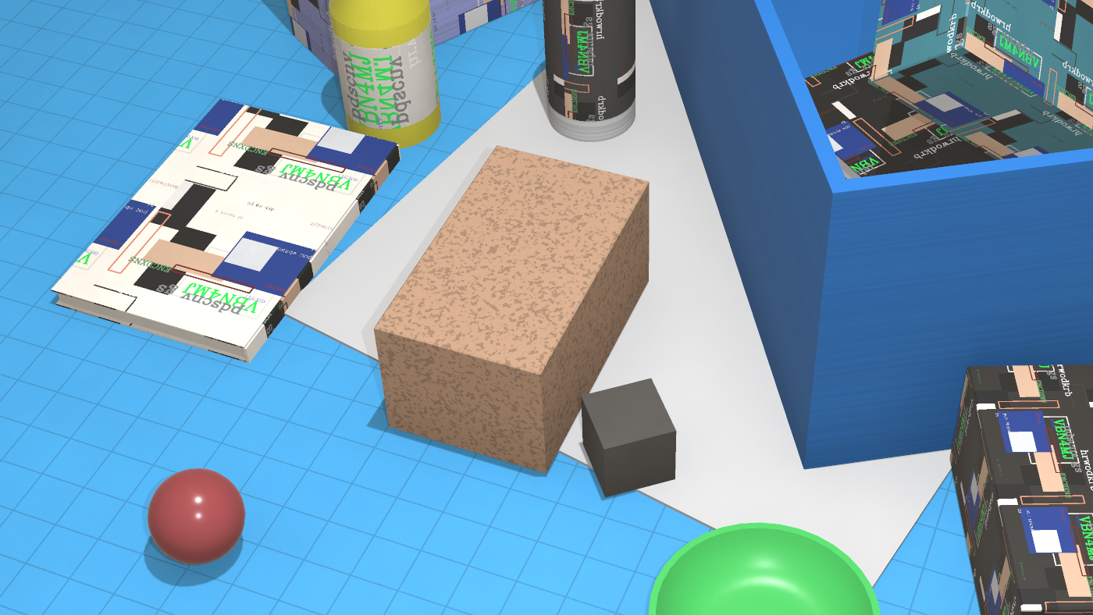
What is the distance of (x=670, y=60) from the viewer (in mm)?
1013

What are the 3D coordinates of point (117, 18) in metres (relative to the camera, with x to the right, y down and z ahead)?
(-0.271, -0.183, 1.074)

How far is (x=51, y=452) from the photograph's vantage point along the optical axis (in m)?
0.82

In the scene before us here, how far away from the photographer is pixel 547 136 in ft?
3.18

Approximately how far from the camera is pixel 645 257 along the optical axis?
0.86 m

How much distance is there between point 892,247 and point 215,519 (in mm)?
313

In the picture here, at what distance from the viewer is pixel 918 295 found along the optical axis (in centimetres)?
71.9

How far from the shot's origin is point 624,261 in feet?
2.72

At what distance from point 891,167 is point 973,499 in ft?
0.78

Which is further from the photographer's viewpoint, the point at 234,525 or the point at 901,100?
the point at 901,100

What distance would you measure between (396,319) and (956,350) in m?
0.25

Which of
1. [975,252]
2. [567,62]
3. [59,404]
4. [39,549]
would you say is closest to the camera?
[975,252]

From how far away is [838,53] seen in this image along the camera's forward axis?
101.1cm

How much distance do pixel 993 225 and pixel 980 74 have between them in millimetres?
107

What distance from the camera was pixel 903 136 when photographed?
3.061 ft

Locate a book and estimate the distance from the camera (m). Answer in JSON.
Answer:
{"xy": [229, 229], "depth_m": 0.910}

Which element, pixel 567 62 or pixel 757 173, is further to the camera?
pixel 567 62

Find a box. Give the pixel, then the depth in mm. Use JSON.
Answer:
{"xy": [515, 307], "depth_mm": 775}

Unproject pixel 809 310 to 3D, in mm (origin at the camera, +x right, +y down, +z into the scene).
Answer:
(114, 1, 736)
